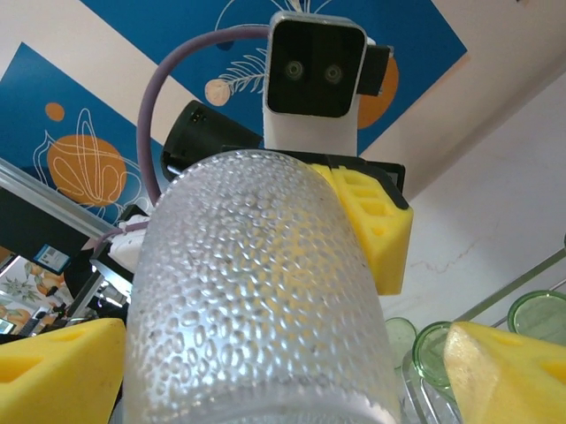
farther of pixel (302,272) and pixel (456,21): pixel (456,21)
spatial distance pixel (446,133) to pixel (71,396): 80.6cm
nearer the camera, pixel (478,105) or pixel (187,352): pixel (187,352)
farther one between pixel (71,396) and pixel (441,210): pixel (441,210)
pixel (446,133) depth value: 74.1cm
